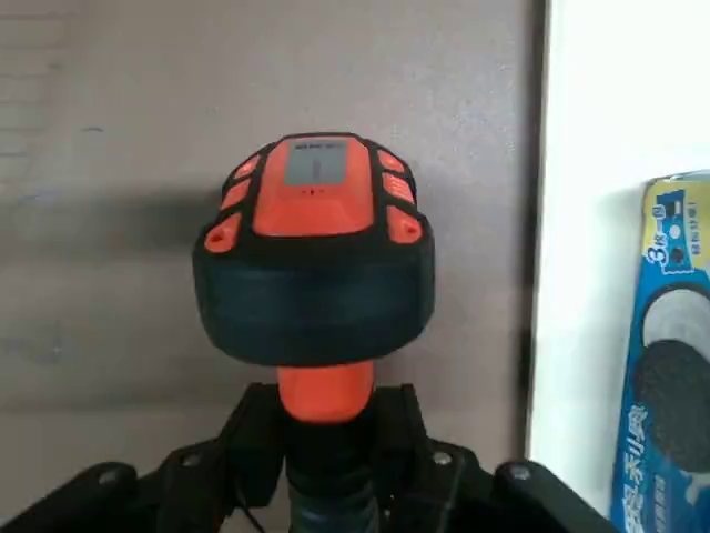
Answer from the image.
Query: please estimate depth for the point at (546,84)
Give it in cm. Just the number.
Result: 17.4
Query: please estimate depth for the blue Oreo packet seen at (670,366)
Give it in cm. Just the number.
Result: 17.5
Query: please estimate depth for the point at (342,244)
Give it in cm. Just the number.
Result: 9.2
